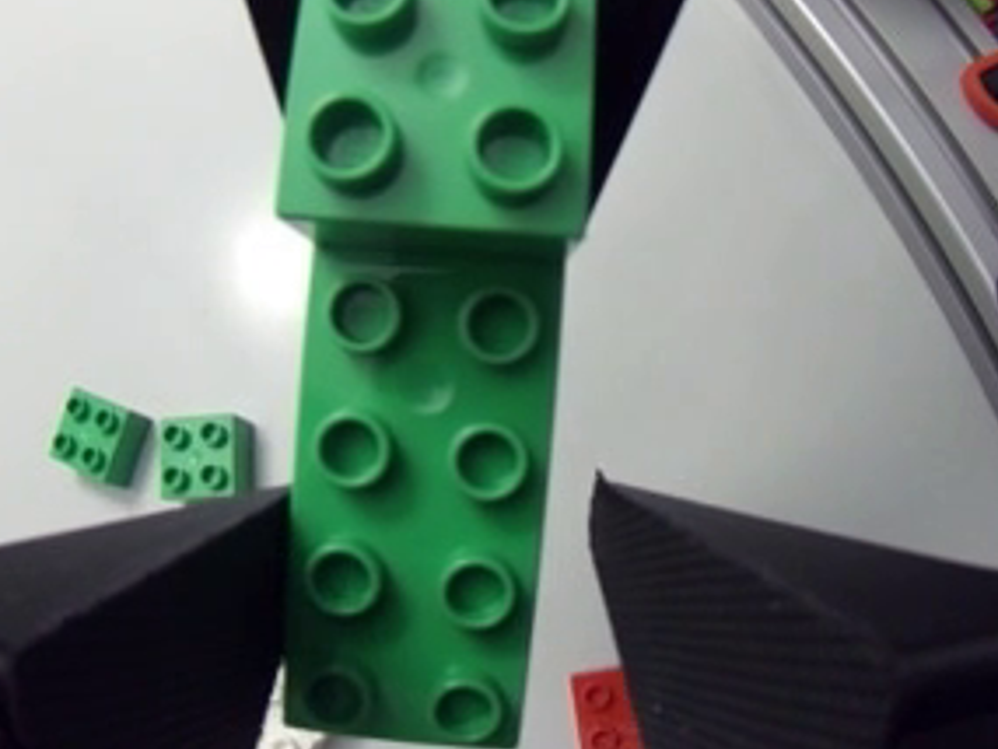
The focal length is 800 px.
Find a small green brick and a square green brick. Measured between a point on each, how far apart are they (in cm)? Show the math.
Small green brick: at (106, 432), depth ~ 28.9 cm
Square green brick: at (439, 68), depth ~ 8.2 cm
Offset in the image plane ~ 15.4 cm
Depth offset = 28.9 - 8.2 = 20.7 cm
Straight-line distance = sqrt(offset in the image plane**2 + depth offset**2) = sqrt(15.4**2 + 20.7**2) = 25.8 cm
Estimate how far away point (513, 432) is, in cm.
9.2
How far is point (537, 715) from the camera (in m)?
0.247
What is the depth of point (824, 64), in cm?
28.2
